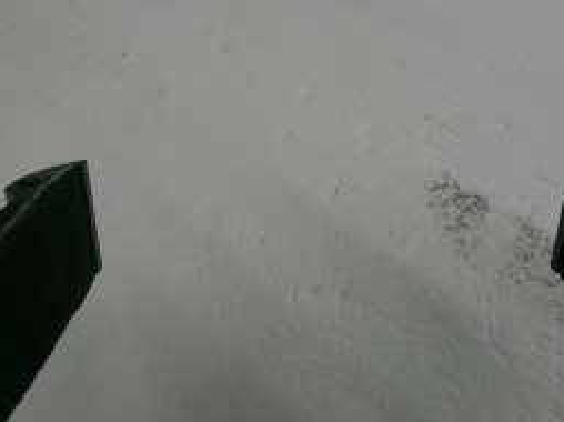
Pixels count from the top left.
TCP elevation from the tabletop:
0.033 meters
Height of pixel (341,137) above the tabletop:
0.000 meters
